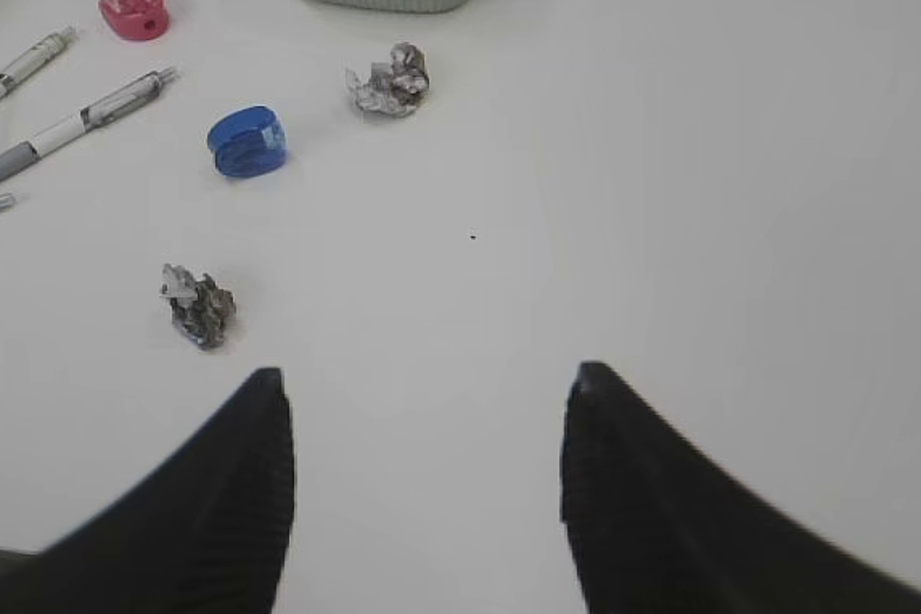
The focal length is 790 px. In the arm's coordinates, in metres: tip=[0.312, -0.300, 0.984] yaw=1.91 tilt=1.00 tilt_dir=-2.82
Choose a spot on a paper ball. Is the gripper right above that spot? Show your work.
Paper ball: pixel (200, 306)
Going straight down, the gripper lands at: (402, 597)
Gap right in the image ≈ -0.095 m
Gap up in the image ≈ 0.124 m
Image right, in the arm's axes = (cos(yaw), sin(yaw)) = (cos(1.91), sin(1.91)) = (-0.333, 0.943)
Image up, in the arm's axes = (-sin(yaw), cos(yaw)) = (-0.943, -0.333)
Move = gap right × image right + gap up × image up = -0.095 × (-0.333, 0.943) + 0.124 × (-0.943, -0.333) = (-0.085, -0.131) m
New position = tip + move = (0.312, -0.300) + (-0.085, -0.131) = (0.227, -0.431) m
Length of the move = √((-0.085)² + (-0.131)²) = 0.156 m
Lined up (within 0.02 m)? 0.156 ≥ 0.02, so no
